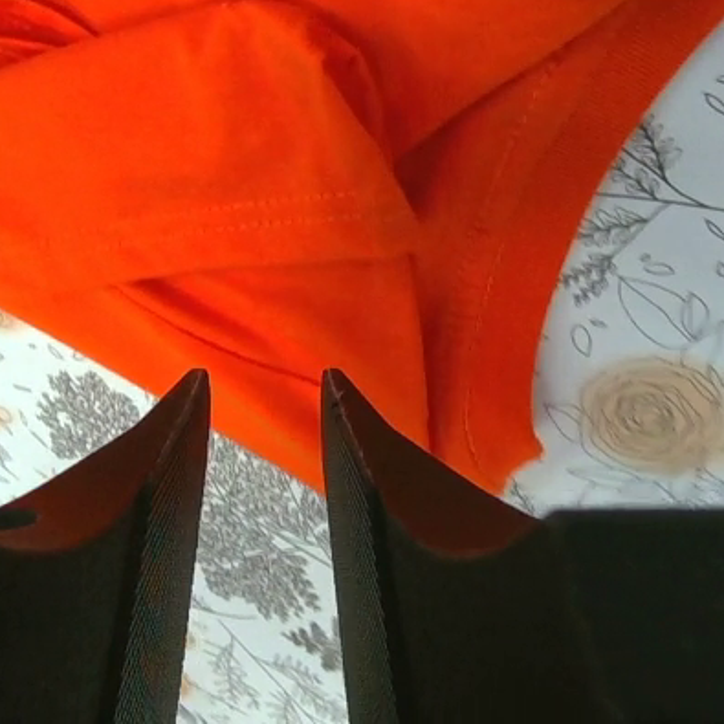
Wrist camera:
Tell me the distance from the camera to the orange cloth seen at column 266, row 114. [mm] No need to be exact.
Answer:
181 millimetres
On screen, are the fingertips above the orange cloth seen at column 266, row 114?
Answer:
no
